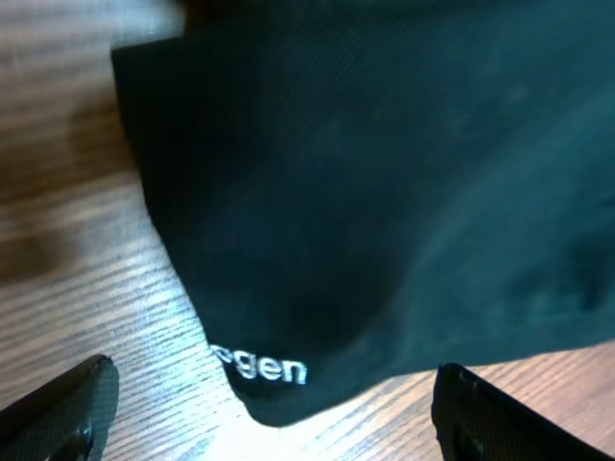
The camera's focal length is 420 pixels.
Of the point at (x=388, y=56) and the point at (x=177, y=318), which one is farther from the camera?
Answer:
Farther: the point at (x=177, y=318)
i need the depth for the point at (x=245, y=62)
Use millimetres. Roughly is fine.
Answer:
Maybe 69 mm.
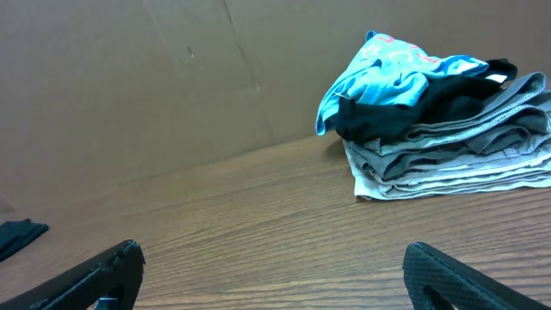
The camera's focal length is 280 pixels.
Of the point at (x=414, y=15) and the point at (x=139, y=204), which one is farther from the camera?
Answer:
Farther: the point at (x=139, y=204)
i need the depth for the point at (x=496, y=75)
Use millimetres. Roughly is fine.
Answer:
Maybe 380 mm.
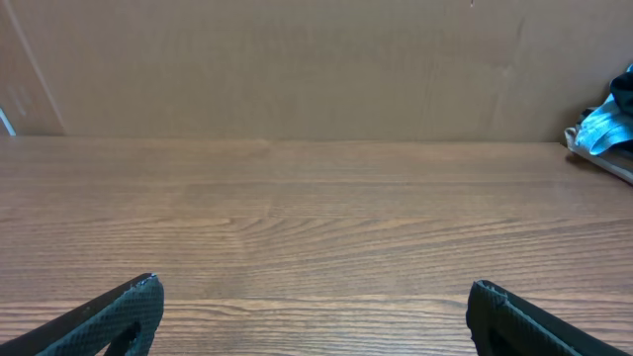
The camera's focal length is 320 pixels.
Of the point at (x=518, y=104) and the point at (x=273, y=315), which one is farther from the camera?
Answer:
Farther: the point at (x=518, y=104)
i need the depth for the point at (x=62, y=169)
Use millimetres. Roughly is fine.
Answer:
Maybe 495 mm.
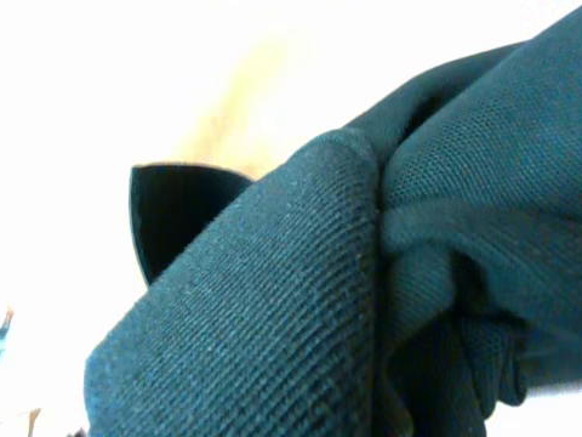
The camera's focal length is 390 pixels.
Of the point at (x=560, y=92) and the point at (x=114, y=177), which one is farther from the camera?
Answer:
Farther: the point at (x=114, y=177)
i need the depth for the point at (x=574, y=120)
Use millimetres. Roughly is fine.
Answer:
Maybe 72 mm.
